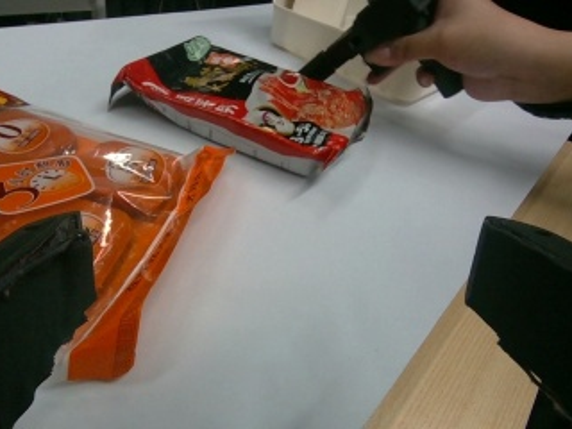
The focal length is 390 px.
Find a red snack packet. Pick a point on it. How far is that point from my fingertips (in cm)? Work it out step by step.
Where the fingertips would meet: at (274, 240), depth ~ 11.4 cm
Red snack packet: at (286, 118), depth ~ 29.8 cm
Forward = object depth - fingertip depth = 29.8 - 11.4 = 18.4 cm
Right of the fingertips ~ 2.5 cm
Down from the fingertips ~ -8.1 cm
Distance = sqrt(forward**2 + right**2 + down**2) = sqrt(18.4**2 + 2.5**2 + (-8.1)**2) = 20.3 cm
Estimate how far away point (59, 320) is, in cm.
7.8
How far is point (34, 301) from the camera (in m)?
0.070
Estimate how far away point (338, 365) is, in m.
0.182
